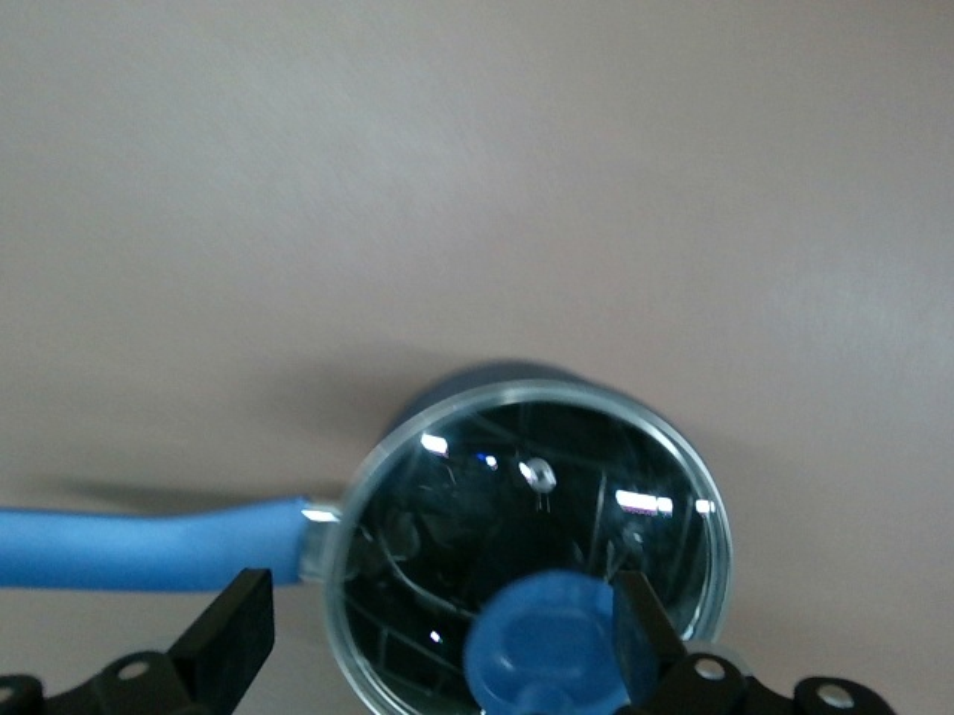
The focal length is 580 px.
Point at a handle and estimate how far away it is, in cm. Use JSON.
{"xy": [51, 550], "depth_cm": 22.3}
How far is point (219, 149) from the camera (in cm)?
28.1
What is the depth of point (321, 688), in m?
0.335
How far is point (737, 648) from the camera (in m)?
0.359
